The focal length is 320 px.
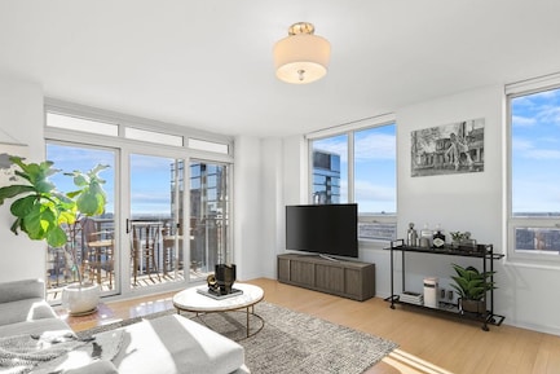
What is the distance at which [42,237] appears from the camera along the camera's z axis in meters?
3.00

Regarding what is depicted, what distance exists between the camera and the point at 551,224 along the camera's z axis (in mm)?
3393

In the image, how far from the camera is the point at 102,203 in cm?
354

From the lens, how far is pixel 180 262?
193 inches

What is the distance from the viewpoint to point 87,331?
294 centimetres

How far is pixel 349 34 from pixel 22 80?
3243 mm

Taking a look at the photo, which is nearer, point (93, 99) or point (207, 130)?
point (93, 99)

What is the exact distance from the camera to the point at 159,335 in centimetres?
193

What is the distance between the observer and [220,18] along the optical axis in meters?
2.33

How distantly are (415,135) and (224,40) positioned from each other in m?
2.72

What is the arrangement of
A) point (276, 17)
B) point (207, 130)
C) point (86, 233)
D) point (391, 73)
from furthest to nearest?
point (207, 130), point (86, 233), point (391, 73), point (276, 17)

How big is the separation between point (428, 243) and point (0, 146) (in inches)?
188

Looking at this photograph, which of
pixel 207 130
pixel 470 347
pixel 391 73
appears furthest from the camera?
pixel 207 130

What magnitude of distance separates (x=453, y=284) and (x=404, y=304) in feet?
2.00

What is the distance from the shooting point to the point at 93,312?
348 centimetres

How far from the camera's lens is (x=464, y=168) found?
3.79 meters

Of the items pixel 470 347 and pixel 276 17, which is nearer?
pixel 276 17

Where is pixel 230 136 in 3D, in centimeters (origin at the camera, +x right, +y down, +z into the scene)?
(-89, -86, 572)

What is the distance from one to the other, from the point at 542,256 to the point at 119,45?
457cm

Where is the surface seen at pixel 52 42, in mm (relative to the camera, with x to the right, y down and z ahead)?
(-1823, -1138, 2570)

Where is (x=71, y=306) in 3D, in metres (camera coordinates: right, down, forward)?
(-2.35, 1.35, 3.35)

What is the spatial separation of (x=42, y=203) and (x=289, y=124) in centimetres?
342

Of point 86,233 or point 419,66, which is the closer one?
point 419,66
